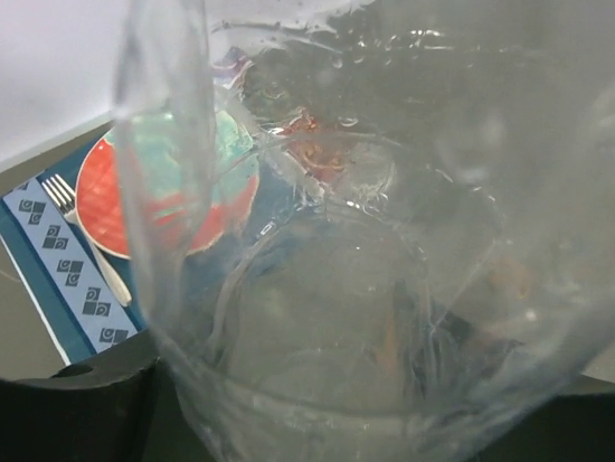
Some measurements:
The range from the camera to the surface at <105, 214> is 51 centimeters.
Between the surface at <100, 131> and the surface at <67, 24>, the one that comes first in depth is the surface at <67, 24>.
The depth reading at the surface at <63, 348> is 46 centimeters.
